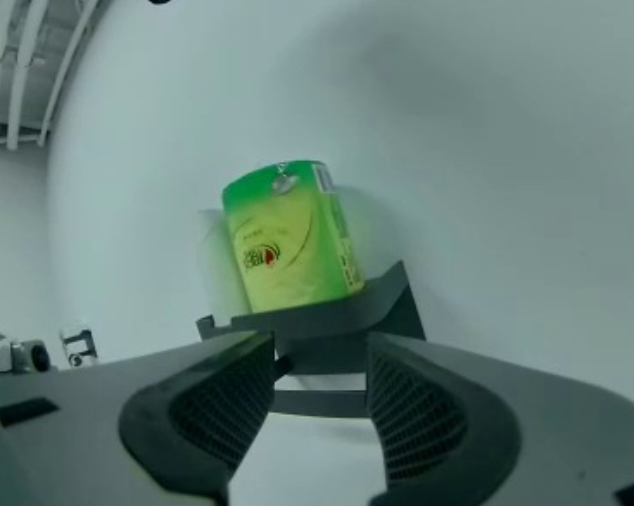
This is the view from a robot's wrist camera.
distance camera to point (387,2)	16 centimeters
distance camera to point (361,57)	19 centimeters
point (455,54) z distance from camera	15 centimeters
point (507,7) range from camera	12 centimeters
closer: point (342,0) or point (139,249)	Point (342,0)
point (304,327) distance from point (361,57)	23 centimeters
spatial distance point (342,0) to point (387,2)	5 centimeters
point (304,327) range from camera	16 centimeters
